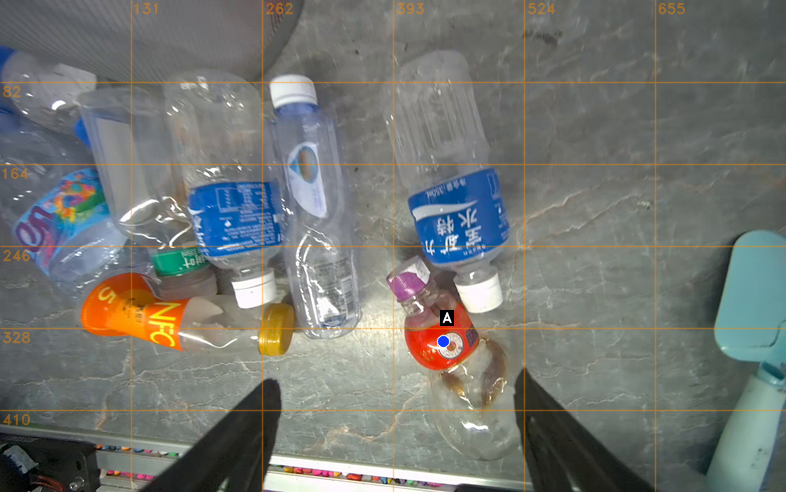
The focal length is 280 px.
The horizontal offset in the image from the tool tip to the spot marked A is 3.3 centimetres to the right.
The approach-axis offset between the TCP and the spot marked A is 7.8 centimetres.
